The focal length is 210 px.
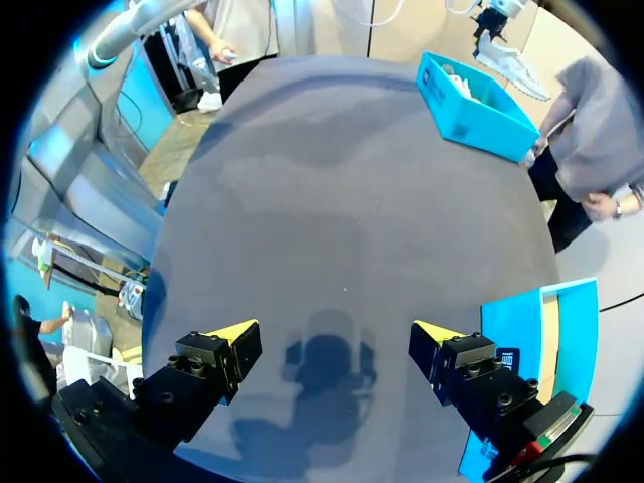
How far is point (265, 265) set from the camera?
12.76 inches

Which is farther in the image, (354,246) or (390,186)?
(390,186)

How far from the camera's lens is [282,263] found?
32.6cm

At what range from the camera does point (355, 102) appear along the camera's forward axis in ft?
1.594

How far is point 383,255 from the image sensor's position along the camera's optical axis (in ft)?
1.094

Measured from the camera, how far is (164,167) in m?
1.406

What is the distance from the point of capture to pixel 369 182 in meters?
0.382

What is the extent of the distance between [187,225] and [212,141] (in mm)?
248

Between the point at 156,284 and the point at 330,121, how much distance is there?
1.741ft

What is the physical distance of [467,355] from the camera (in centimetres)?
6.1

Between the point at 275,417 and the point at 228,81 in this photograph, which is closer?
the point at 275,417

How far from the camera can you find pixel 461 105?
1.102 feet

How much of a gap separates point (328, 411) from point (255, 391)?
0.115 meters

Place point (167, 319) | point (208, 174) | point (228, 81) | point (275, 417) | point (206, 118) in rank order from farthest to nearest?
1. point (206, 118)
2. point (228, 81)
3. point (208, 174)
4. point (167, 319)
5. point (275, 417)

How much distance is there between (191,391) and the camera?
4.4 centimetres

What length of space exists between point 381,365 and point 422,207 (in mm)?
281

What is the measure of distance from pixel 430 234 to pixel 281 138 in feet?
1.235

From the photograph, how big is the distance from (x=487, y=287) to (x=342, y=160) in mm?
375

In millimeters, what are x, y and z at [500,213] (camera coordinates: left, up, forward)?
(-373, 76, 371)

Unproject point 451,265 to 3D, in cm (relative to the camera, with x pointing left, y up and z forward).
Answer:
(-19.9, -3.1, 32.8)

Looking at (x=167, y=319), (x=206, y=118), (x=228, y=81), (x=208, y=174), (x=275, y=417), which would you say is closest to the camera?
(x=275, y=417)

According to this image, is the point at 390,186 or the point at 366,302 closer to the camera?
the point at 366,302

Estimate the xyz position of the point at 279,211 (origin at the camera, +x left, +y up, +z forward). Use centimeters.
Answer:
(10.0, 6.2, 35.8)
